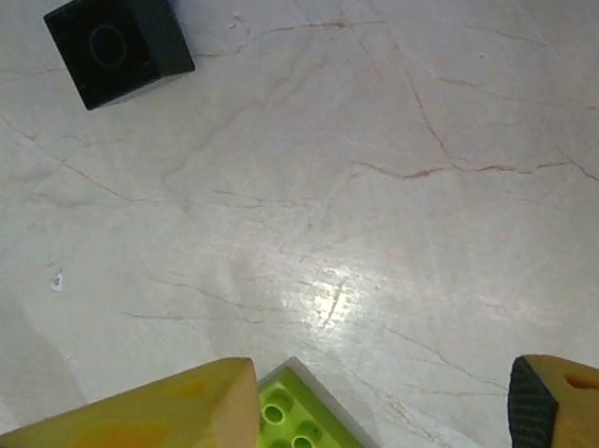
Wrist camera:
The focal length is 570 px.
From the camera's angle, does the lime-green lego located at 306,445 head right if it's pushed at the black cube located at 119,41? Answer in JSON.
=> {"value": "no"}
Which sideways nudge to the black cube located at 119,41 is the risky one with the lime-green lego located at 306,445 nearby, right or left from the camera's view? Answer in JSON.
=> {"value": "right"}
If the robot must leave behind whichever item appears nearer the top of the photo, which of the black cube located at 119,41 or the lime-green lego located at 306,445 does it take? Answer in JSON.
=> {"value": "the lime-green lego"}
